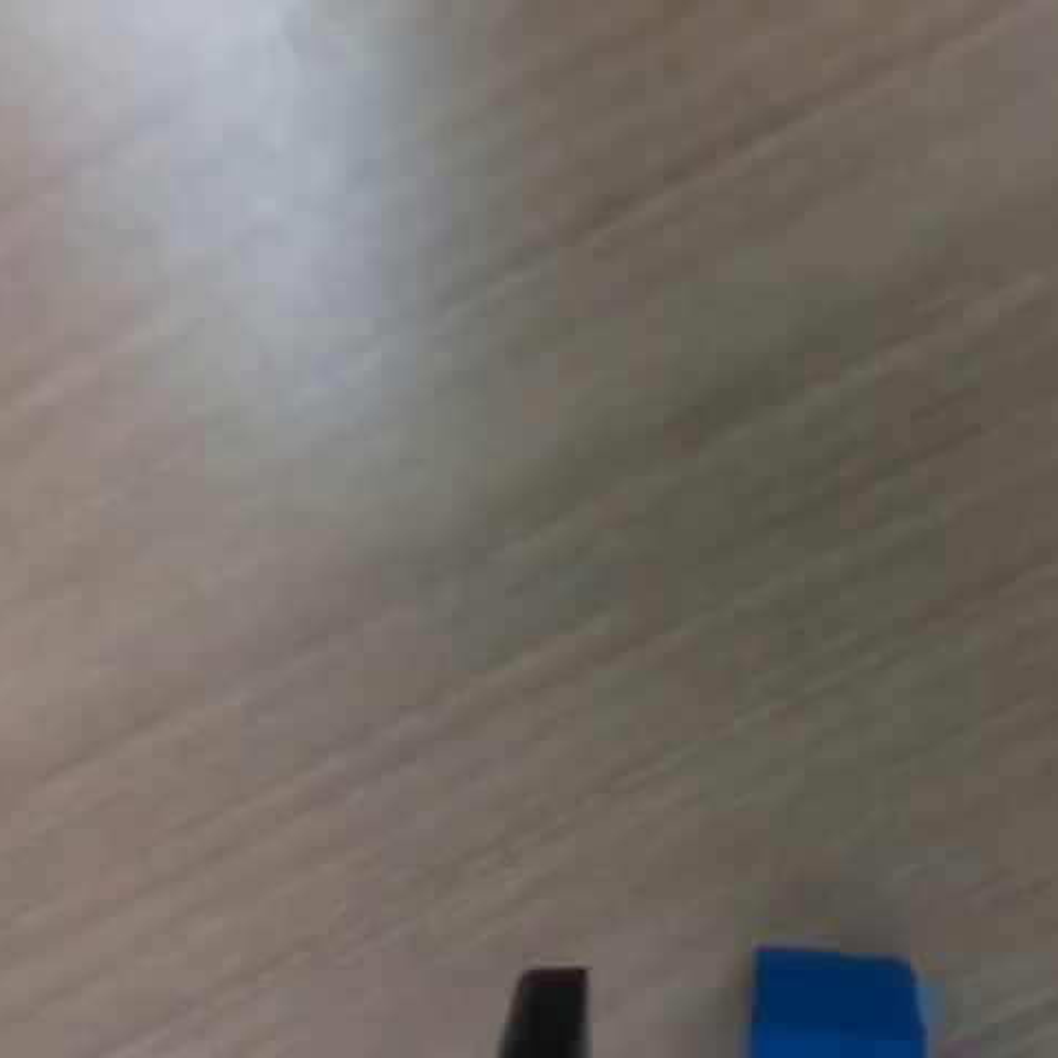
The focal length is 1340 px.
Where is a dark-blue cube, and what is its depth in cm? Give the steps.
Location: (823, 1003)
Edges: (754, 1002), (918, 1002)
Span in the image = 918 - 754 = 164 px
Real span ≈ 2.4 cm
Distance = focal length × real span / span in the image = 1340 × 2.4 / 164 = 19.6 cm
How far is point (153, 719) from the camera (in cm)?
22.0
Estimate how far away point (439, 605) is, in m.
0.214
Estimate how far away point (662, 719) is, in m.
0.215
